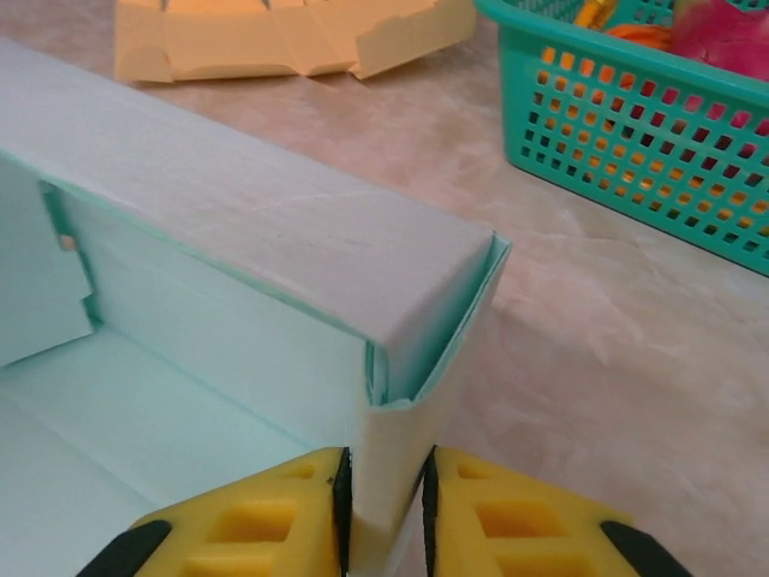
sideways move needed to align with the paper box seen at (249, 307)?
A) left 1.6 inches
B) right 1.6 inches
A
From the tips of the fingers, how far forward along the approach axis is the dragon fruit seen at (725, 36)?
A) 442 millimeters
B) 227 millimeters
B
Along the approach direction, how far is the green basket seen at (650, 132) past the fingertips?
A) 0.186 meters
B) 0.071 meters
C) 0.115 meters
A
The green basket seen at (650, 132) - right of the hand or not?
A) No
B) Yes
B
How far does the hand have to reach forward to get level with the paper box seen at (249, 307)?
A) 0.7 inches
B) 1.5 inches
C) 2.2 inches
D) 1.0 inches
C
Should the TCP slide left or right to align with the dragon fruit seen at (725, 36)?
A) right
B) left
A
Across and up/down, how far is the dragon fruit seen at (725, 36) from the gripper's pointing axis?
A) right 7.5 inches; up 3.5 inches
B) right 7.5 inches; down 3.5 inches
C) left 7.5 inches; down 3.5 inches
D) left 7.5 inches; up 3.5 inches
A
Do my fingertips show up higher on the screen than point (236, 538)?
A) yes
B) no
A
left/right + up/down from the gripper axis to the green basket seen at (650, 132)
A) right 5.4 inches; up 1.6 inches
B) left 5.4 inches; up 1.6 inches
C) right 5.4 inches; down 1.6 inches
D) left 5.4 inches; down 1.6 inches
A
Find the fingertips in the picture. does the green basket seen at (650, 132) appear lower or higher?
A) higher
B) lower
A
